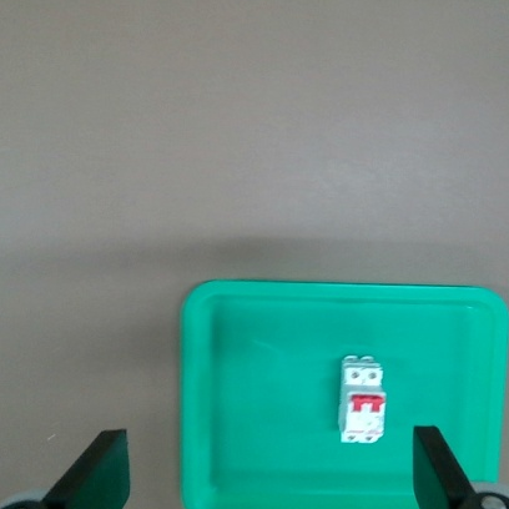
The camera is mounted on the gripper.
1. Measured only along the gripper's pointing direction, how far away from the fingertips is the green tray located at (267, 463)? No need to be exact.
To be level with the green tray located at (267, 463), the gripper must still advance 14 inches.
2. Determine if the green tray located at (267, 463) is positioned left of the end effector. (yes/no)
yes
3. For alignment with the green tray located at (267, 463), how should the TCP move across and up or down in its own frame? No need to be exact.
The sideways and vertical offset from the gripper's axis to the green tray located at (267, 463) is 1 inch left and 8 inches down.
